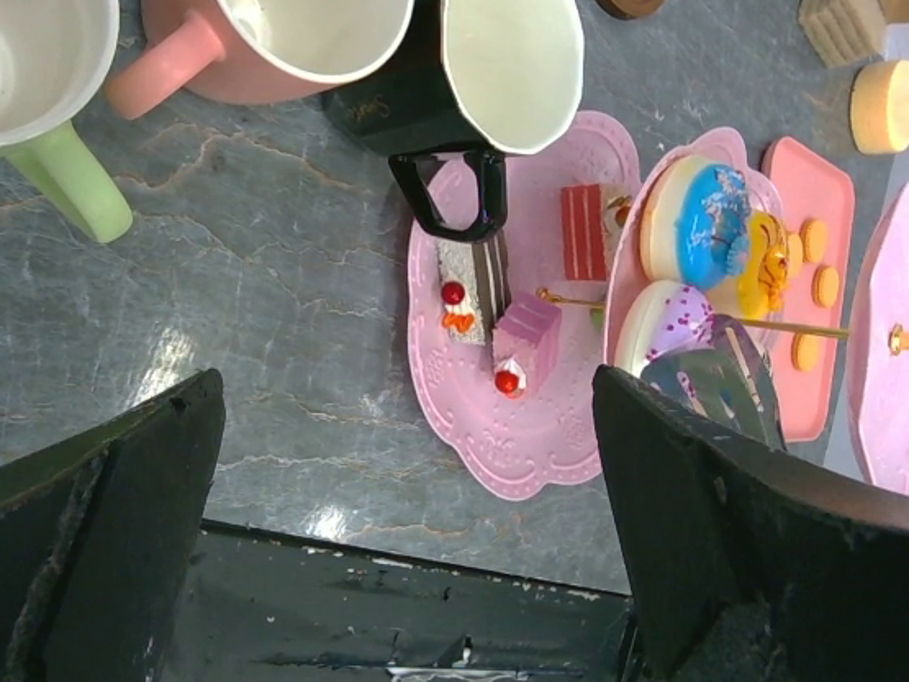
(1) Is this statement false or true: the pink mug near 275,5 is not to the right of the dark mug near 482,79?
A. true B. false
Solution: A.
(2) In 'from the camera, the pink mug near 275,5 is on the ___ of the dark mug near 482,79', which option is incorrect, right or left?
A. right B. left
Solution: A.
